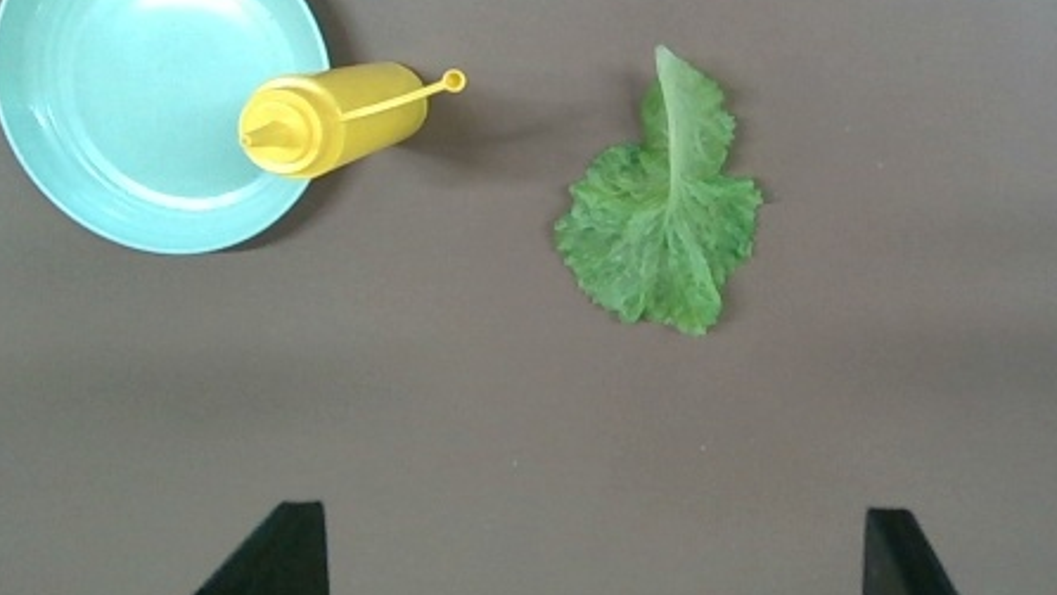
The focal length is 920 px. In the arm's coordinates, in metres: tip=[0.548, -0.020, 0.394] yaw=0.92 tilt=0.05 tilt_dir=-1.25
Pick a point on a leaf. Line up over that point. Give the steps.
Leaf: at (655, 233)
Where the gripper would land: (659, 192)
Offset right in the picture ≈ -0.003 m
Offset up in the picture ≈ -0.024 m
Picture right, in the arm's axes = (cos(yaw), sin(yaw)) = (cos(0.92), sin(0.92)) = (0.606, 0.796)
Picture up, in the arm's axes = (-sin(yaw), cos(yaw)) = (-0.796, 0.606)
Move = offset right × picture right + offset up × picture up = -0.003 × (0.606, 0.796) + (-0.024) × (-0.796, 0.606) = (0.017, -0.017) m
Target = tip + move = (0.548, -0.020) + (0.017, -0.017) = (0.565, -0.037) m
Distance to move = √(0.017² + (-0.017)²) = 0.024 m
Lined up already (within 0.02 m)? 0.024 ≥ 0.02, so no
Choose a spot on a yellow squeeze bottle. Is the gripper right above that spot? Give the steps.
Yellow squeeze bottle: at (309, 122)
Where the gripper would land: (659, 192)
Offset right in the picture ≈ -0.149 m
Offset up in the picture ≈ 0.055 m
Picture right, in the arm's axes = (cos(yaw), sin(yaw)) = (cos(0.92), sin(0.92)) = (0.606, 0.796)
Picture up, in the arm's axes = (-sin(yaw), cos(yaw)) = (-0.796, 0.606)
Move = offset right × picture right + offset up × picture up = -0.149 × (0.606, 0.796) + 0.055 × (-0.796, 0.606) = (-0.134, -0.085) m
Target = tip + move = (0.548, -0.020) + (-0.134, -0.085) = (0.414, -0.105) m
Distance to move = √((-0.134)² + (-0.085)²) = 0.159 m
Lined up (within 0.02 m)? 0.159 ≥ 0.02, so no
